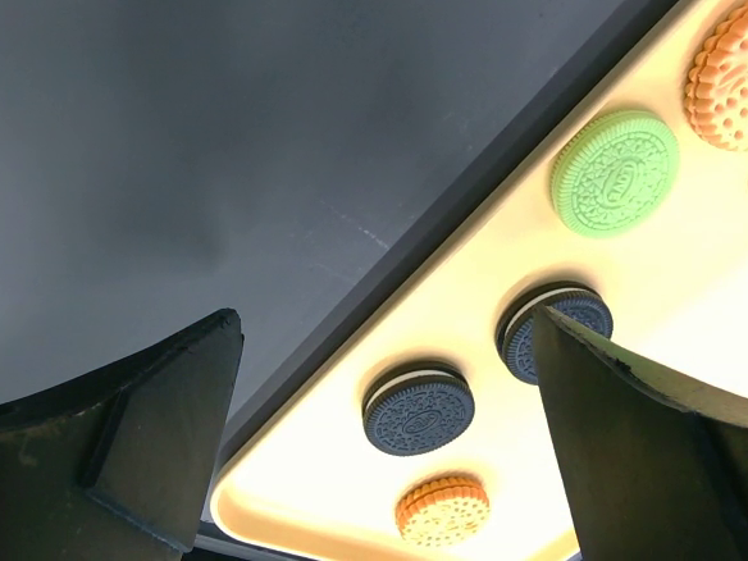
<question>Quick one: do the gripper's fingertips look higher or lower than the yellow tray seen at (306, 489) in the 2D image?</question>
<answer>higher</answer>
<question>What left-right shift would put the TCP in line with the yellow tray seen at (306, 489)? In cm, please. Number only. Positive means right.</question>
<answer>-3.5</answer>
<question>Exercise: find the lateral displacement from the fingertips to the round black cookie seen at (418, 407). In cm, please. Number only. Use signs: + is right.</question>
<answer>1.4</answer>
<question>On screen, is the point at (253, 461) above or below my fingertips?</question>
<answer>below</answer>
